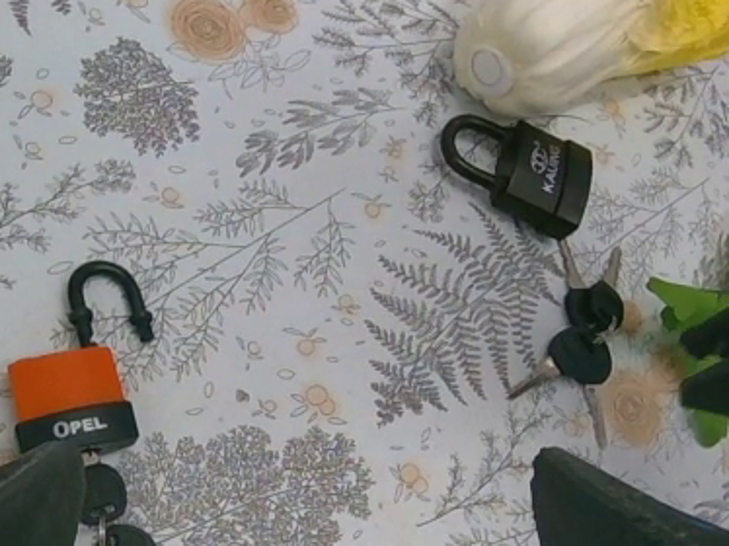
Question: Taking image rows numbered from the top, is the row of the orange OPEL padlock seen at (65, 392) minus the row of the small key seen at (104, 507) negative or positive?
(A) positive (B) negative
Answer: (B) negative

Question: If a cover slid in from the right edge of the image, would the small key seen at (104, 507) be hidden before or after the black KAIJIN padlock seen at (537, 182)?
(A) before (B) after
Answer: (B) after

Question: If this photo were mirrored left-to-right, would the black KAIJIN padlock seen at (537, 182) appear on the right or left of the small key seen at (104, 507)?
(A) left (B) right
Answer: (A) left

